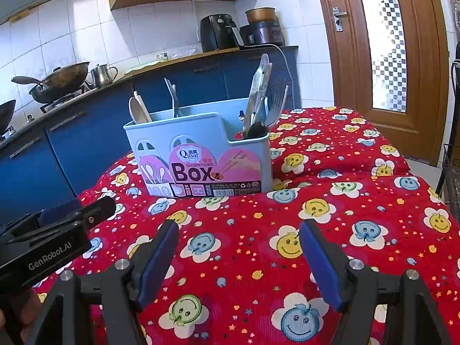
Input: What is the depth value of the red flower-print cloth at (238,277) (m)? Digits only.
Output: 0.158
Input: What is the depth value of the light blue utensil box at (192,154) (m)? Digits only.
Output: 0.246
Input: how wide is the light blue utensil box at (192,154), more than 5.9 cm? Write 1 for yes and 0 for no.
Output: 1
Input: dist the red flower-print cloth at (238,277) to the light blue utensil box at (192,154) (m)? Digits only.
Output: 0.148
